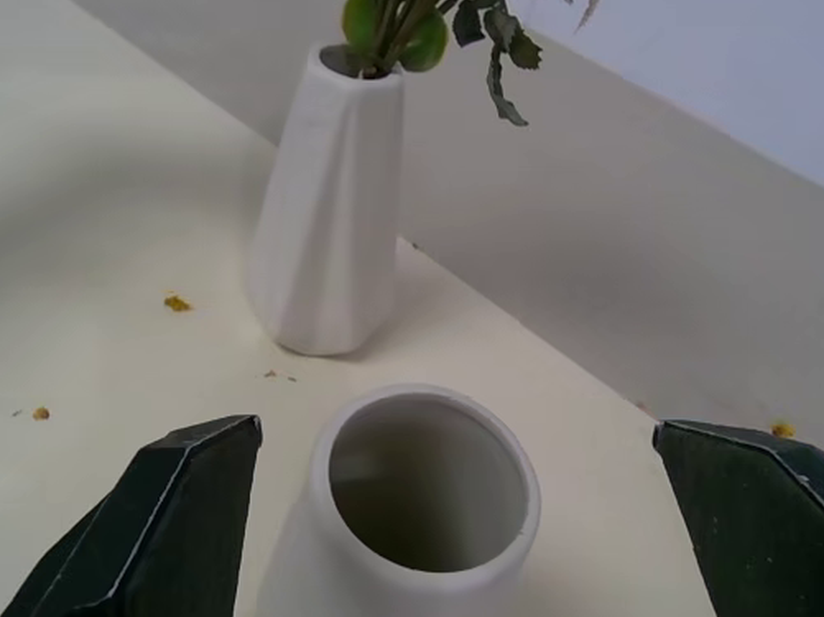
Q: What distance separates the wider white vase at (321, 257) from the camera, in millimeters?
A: It's about 302 mm away.
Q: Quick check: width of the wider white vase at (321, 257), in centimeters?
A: Around 6.2 cm, I'd say.
